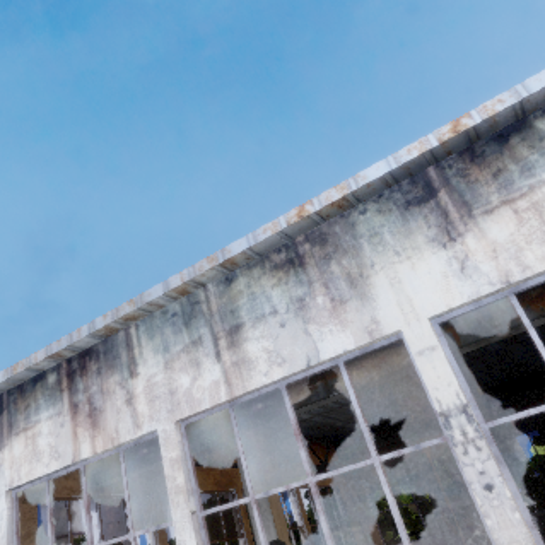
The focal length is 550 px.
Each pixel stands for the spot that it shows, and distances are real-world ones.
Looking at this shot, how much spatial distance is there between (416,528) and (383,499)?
7.76ft

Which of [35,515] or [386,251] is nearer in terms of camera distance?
[386,251]

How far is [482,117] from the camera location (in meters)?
7.10

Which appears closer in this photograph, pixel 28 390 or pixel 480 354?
pixel 28 390

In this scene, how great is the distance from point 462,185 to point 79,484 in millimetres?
10370

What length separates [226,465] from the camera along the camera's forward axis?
1785cm

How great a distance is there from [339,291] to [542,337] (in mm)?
13583

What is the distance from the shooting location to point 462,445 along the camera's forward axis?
6.68m

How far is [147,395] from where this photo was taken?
8.95 meters

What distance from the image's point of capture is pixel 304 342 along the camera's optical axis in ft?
25.9

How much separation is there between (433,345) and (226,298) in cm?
316

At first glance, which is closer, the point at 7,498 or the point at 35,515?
the point at 7,498

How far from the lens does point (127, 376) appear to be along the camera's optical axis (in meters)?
9.27

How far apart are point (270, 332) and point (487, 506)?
3.30 metres

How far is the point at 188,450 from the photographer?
27.9 ft

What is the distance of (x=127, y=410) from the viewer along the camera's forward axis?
9071 mm

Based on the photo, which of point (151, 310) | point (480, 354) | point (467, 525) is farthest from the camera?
point (467, 525)

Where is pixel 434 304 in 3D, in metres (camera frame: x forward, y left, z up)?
(7.22, -1.94, -0.38)

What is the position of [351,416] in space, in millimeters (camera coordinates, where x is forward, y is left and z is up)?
(22759, -2879, -5583)

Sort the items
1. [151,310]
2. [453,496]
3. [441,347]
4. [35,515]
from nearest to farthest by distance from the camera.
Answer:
1. [441,347]
2. [151,310]
3. [35,515]
4. [453,496]

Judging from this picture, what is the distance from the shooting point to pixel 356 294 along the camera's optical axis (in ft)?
25.4

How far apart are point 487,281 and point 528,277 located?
1.38 ft

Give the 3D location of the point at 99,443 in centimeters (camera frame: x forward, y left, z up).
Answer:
(917, 297, -288)
